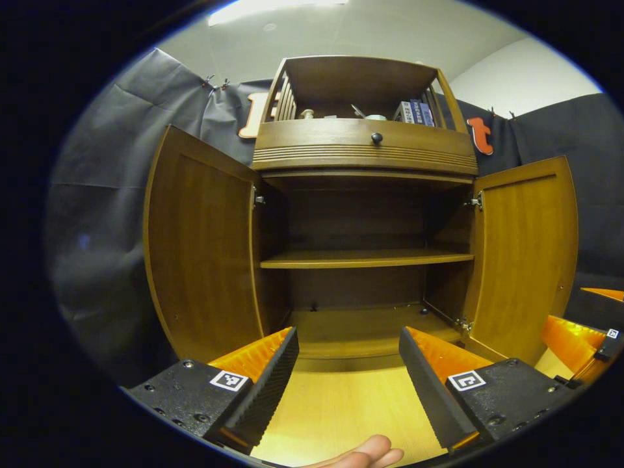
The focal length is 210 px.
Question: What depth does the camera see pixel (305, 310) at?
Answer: Its depth is about 31.5 inches.

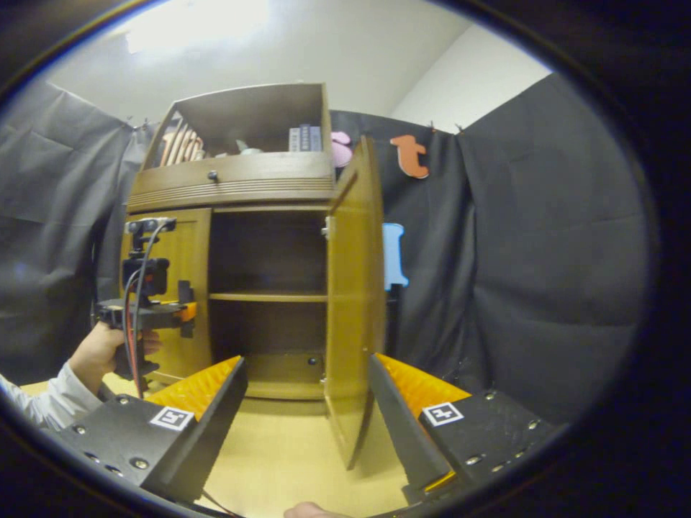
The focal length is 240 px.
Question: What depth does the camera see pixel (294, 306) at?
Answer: Its depth is about 30.9 inches.

